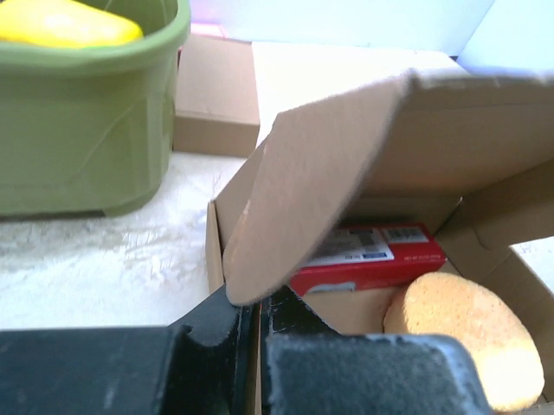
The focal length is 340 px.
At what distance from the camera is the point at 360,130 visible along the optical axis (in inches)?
2.51

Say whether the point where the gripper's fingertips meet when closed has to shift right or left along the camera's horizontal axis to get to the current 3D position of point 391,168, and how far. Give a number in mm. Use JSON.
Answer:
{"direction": "right", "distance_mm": 76}

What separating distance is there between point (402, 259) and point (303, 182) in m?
0.231

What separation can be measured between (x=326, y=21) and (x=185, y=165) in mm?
421

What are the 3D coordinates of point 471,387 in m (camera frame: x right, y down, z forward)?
(0.017, 0.016, 0.031)

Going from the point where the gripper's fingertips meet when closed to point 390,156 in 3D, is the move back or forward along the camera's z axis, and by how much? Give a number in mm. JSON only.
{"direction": "forward", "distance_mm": 41}

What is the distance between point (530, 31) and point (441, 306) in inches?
26.84

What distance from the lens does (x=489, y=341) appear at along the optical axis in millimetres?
243

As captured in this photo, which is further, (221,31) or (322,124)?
(221,31)

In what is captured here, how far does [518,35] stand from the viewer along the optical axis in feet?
2.200

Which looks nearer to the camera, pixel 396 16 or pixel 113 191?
pixel 113 191

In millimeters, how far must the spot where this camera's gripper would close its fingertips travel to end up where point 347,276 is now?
145

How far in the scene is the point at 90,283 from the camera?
0.864ft

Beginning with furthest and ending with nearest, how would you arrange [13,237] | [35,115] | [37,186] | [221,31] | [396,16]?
1. [396,16]
2. [221,31]
3. [13,237]
4. [37,186]
5. [35,115]

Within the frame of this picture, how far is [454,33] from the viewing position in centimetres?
73.9

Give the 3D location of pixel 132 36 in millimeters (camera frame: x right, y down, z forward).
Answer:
(-135, -157, 301)

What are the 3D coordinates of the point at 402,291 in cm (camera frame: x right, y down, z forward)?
(9.8, 6.6, 27.3)

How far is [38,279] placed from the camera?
0.841ft

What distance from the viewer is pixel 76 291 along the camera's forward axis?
257 millimetres

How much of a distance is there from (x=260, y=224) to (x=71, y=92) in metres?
0.161

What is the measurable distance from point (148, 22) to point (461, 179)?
364 millimetres

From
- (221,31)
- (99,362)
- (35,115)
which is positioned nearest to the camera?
(99,362)

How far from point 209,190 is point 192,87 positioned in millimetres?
117

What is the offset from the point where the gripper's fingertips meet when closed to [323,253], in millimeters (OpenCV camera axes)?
(41, 11, 123)

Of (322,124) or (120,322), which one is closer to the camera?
(322,124)

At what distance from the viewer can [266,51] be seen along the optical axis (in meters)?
0.568

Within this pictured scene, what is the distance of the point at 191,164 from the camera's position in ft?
1.203
